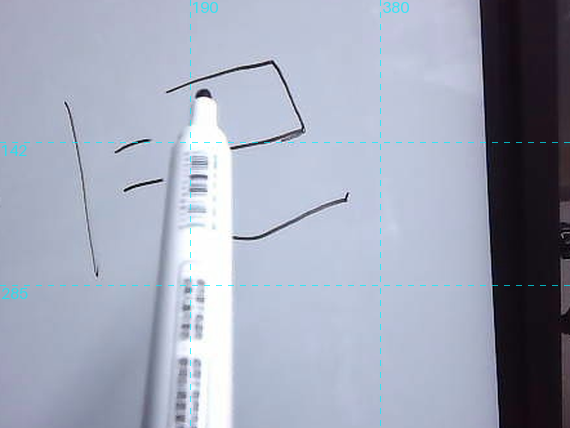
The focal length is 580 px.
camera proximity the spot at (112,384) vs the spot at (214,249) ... spot at (214,249)
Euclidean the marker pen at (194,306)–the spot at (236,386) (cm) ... 36.3
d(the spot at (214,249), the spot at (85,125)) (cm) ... 31.5
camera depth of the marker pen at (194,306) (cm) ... 10.4
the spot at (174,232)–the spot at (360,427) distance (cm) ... 37.6
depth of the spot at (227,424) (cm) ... 9.4
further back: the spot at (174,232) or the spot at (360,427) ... spot at (360,427)
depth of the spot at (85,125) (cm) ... 39.6
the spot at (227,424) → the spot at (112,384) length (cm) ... 40.0
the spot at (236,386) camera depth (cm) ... 44.7
